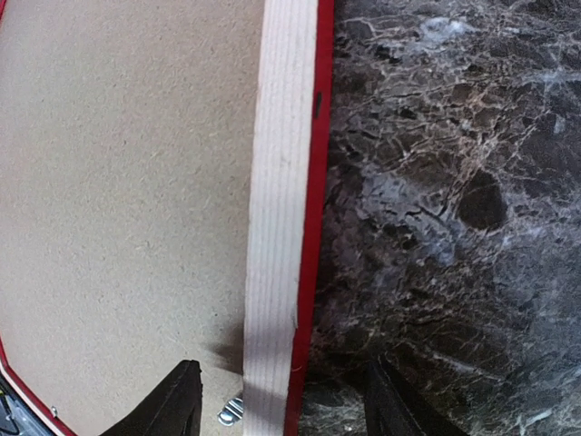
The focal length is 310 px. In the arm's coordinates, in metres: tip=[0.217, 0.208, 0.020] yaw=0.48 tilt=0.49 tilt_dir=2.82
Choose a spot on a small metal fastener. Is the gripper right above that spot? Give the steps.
Small metal fastener: pixel (232, 412)
Spot straight below the gripper: (283, 376)
Error right in the picture ≈ -0.026 m
Error up in the picture ≈ -0.033 m
Picture right, in the arm's axes = (cos(yaw), sin(yaw)) = (cos(0.48), sin(0.48)) = (0.887, 0.462)
Picture up, in the arm's axes = (-sin(yaw), cos(yaw)) = (-0.462, 0.887)
Move = error right · picture right + error up · picture up = -0.026 · (0.887, 0.462) + (-0.033) · (-0.462, 0.887) = (-0.008, -0.041) m
Target = tip + move = (0.217, 0.208) + (-0.008, -0.041) = (0.209, 0.167) m
Distance to move = √((-0.008)² + (-0.041)²) = 0.042 m
Lined up (within 0.02 m)? 0.042 ≥ 0.02, so no
